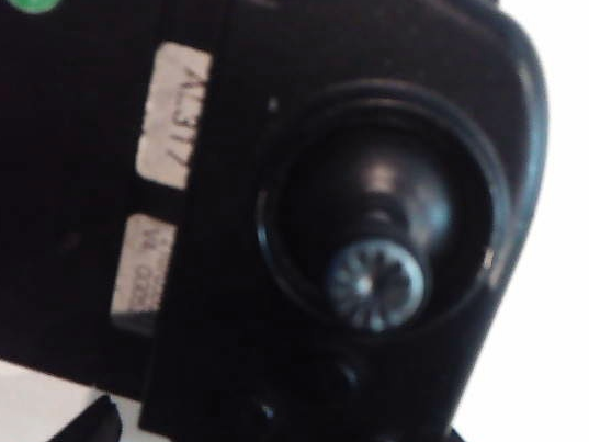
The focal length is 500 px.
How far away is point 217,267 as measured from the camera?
2.74 inches

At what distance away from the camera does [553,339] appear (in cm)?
10.7

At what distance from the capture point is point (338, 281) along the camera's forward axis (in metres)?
0.063

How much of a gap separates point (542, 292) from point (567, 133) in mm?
33

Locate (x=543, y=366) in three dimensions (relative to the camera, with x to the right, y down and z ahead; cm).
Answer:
(5.5, 3.2, 10.9)

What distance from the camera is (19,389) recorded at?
132mm

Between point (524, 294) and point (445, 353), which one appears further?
point (524, 294)

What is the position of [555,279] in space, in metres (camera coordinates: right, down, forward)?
(0.055, 0.012, 0.103)

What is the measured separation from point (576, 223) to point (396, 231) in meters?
0.057

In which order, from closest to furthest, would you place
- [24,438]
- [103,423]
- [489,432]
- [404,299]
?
[404,299]
[103,423]
[489,432]
[24,438]

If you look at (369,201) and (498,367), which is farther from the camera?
(498,367)

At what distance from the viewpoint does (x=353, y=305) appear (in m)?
0.064

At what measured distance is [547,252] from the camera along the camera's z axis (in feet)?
0.332

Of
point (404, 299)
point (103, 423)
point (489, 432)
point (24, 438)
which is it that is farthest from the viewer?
point (24, 438)

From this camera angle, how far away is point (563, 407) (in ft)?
0.365

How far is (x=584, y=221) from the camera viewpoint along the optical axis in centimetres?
9.8

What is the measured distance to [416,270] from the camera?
0.062 meters

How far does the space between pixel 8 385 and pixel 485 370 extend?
11.9 centimetres

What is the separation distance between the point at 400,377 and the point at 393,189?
28 millimetres

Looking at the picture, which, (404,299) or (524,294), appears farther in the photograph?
(524,294)

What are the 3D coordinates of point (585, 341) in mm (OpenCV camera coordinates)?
(63, 26, 106)

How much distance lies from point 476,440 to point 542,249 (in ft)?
0.163

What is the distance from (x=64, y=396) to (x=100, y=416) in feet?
0.150
